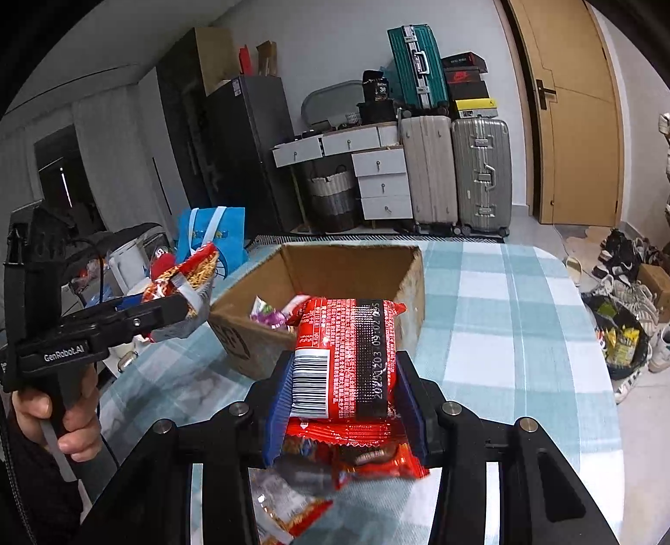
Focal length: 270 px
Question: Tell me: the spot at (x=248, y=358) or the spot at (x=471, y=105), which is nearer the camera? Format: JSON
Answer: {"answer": "spot at (x=248, y=358)"}

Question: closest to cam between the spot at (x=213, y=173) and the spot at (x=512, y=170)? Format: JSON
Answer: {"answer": "spot at (x=512, y=170)"}

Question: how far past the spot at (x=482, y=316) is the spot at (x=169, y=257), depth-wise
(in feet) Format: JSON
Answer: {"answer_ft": 1.7}

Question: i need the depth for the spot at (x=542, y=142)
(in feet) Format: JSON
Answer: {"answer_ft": 4.4}

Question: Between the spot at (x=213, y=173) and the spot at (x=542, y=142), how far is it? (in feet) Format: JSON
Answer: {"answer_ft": 10.1}

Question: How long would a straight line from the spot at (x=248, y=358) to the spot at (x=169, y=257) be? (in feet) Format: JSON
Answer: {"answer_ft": 2.6}

